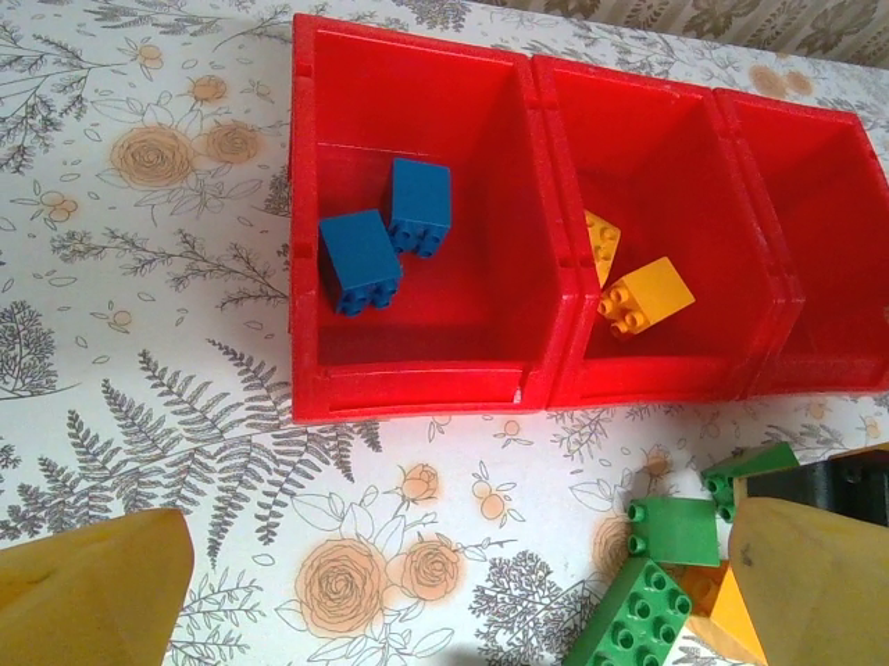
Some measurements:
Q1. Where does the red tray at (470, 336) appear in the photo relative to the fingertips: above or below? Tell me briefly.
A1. The red tray at (470, 336) appears above the fingertips in the photo.

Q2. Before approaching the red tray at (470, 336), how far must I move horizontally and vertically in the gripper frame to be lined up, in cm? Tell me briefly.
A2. You'd move 0.9 centimeters right and 6.0 centimeters down.

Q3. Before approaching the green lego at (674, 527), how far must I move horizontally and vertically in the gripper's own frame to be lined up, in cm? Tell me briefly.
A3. Go 11.1 centimeters right and 13.4 centimeters down.

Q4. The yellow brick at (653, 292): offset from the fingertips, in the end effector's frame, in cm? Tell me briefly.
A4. Shift 11.4 centimeters right, 4.1 centimeters down and 21.8 centimeters forward.

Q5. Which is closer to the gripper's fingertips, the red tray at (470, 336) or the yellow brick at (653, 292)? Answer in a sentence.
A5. Out of the red tray at (470, 336) and the yellow brick at (653, 292), the TCP is closer to the red tray.

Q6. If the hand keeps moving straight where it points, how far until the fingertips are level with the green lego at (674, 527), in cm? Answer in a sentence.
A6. Along the gripper's pointing direction, the green lego at (674, 527) lies ahead of the fingertips by 13.2 centimeters.

